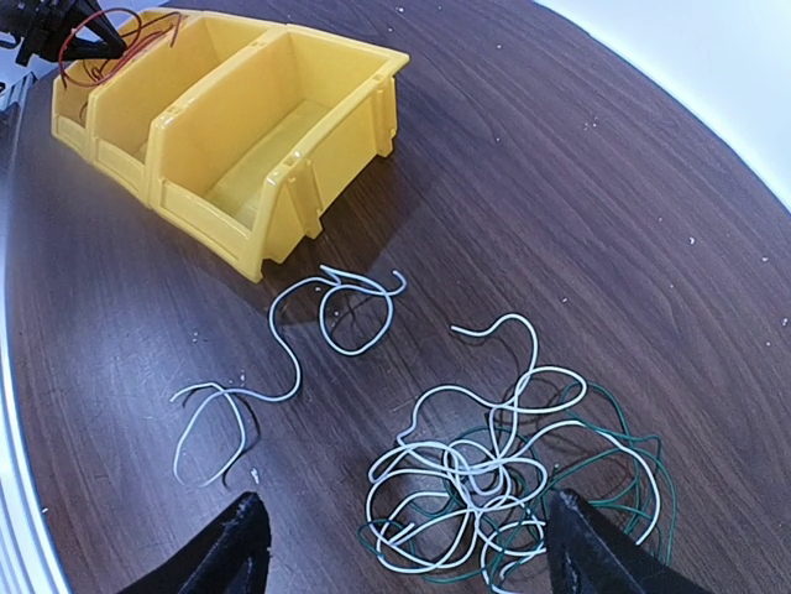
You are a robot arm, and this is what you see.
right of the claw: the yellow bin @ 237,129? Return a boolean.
False
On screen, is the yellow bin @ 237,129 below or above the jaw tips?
Above
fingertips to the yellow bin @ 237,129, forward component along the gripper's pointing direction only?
Approx. 26.3cm
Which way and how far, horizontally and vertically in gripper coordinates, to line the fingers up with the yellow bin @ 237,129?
Left: 13.2cm; up: 8.7cm
